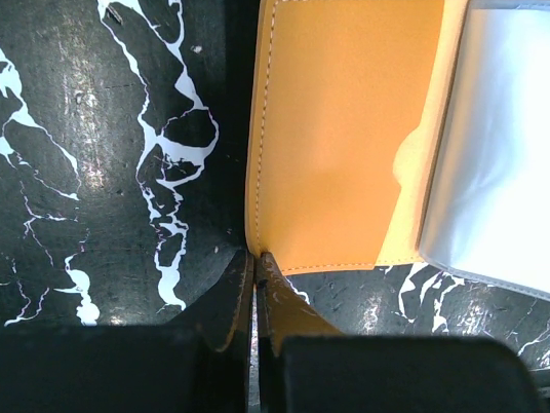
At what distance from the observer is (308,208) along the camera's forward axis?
0.474ft

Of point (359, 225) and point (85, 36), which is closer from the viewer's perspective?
point (85, 36)

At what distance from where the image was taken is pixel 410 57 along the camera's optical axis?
129mm

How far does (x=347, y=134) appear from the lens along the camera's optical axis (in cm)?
13.6

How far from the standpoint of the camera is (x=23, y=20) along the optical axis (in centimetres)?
10.9

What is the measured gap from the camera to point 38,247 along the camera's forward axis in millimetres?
138

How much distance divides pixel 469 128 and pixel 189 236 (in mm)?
105

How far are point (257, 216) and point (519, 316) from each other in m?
0.158

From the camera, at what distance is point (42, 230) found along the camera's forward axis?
13.6 cm

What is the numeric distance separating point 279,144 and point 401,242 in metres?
0.068

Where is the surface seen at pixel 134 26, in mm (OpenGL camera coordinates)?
(-41, 53, -115)

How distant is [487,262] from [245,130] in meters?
0.104

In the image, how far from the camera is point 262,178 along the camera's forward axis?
0.444ft

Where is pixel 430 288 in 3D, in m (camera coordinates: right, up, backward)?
(0.071, -0.038, -0.186)

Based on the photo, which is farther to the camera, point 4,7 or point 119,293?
point 119,293

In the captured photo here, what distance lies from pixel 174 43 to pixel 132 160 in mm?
40

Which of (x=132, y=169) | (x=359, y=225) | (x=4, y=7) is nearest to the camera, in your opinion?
(x=4, y=7)

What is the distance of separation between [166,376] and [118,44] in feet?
0.366

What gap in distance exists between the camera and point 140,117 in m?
0.127

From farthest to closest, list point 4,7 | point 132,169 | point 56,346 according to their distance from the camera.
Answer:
point 132,169 > point 4,7 > point 56,346

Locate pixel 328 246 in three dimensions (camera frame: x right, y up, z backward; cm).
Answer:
(2.1, -1.5, -15.5)

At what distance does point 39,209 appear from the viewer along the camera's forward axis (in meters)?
0.132

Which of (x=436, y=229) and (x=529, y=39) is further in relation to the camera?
(x=436, y=229)
